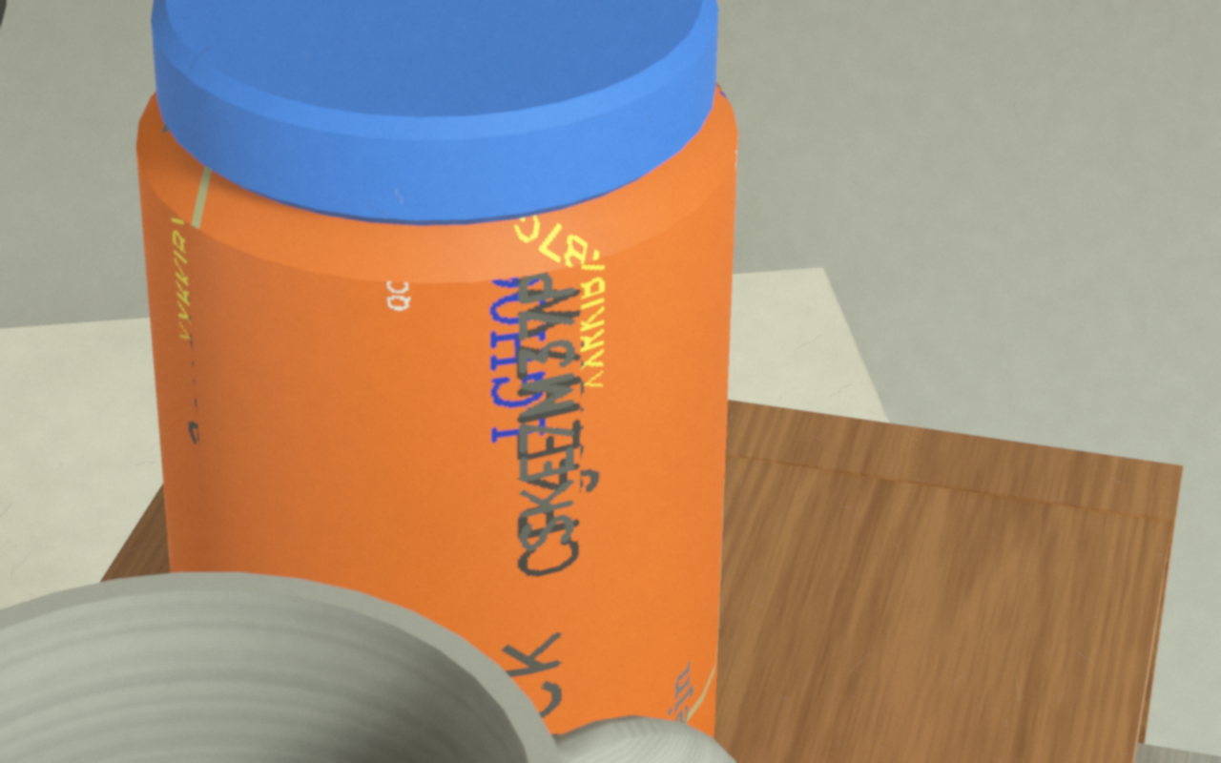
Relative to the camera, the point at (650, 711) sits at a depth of 42.9cm.
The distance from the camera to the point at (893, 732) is 47.4cm.
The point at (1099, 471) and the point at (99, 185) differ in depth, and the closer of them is the point at (1099, 471).
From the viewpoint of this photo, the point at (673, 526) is 41.6cm away.
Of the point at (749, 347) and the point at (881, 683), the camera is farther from the point at (749, 347).
